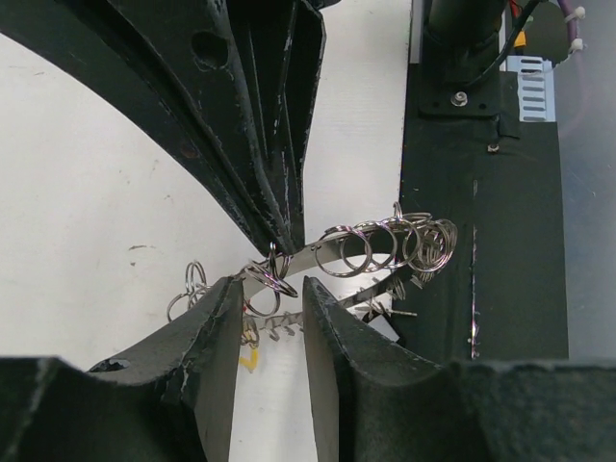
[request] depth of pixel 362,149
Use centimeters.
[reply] 38.9
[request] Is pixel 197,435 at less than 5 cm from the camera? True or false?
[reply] false
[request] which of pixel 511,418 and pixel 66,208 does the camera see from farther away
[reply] pixel 66,208
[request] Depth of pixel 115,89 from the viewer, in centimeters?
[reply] 10.2
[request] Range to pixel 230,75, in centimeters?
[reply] 9.6
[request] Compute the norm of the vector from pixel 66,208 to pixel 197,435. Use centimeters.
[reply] 40.2
